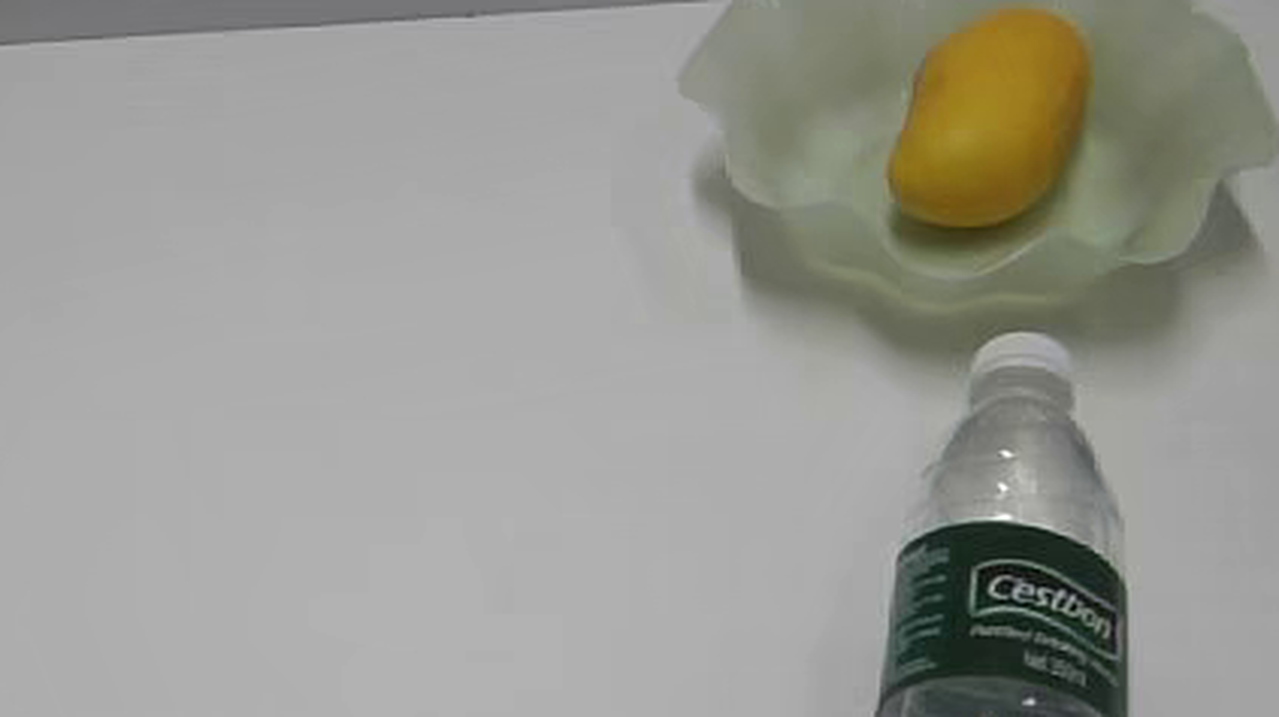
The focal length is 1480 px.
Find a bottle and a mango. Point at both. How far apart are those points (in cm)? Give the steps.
Bottle: at (1005, 694), depth ≈ 34.7 cm
Mango: at (996, 104), depth ≈ 54.7 cm
Offset across the image ≈ 19.8 cm
Depth offset = 54.7 - 34.7 = 20.0 cm
Total distance = sqrt(offset across the image^2 + depth offset^2) = sqrt(19.8^2 + 20.0^2) = 28.1 cm
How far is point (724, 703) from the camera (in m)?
0.429
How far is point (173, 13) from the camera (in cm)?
70.0
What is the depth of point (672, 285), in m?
0.562
